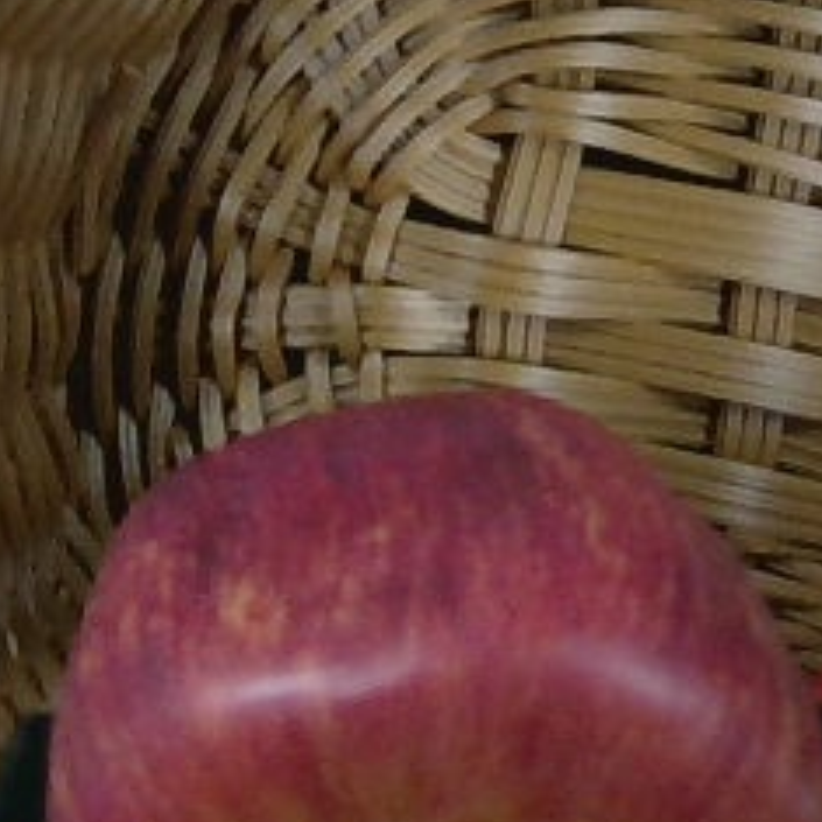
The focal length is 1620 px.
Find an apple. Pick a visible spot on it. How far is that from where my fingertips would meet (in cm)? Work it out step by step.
Where the fingertips would meet: at (428, 799), depth ~ 16.0 cm
Apple: at (442, 743), depth ~ 11.7 cm
Ahead = object depth - fingertip depth = 11.7 - 16.0 = -4.3 cm
Right of the fingertips ~ -0.2 cm
Down from the fingertips ~ -2.0 cm
Straight-line distance = sqrt(ahead**2 + right**2 + down**2) = sqrt((-4.3)**2 + (-0.2)**2 + (-2.0)**2) = 4.7 cm
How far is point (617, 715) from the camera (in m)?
0.12
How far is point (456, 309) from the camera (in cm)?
20.9
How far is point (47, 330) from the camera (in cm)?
20.2
